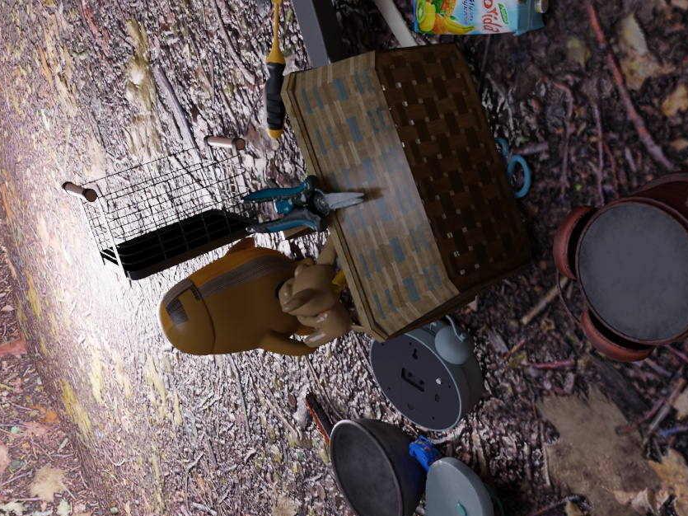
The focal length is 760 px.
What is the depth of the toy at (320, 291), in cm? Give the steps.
Endpoints: (329, 236), (310, 347)
Real size ≈ 13.9 cm
Size in pixels = √((329 - 310)² + (347 - 236)²) = 113 px
Distance = focal length · real size / size in pixels = 760 · 13.9 / 113 = 93.5 cm
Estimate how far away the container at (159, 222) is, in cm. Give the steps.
Endpoints: (92, 238), (248, 183)
Real size ≈ 23.7 cm
Size in pixels = √((248 - 92)² + (238 - 183)²) = 165 px
Distance = focal length · real size / size in pixels = 760 · 23.7 / 165 = 109.2 cm
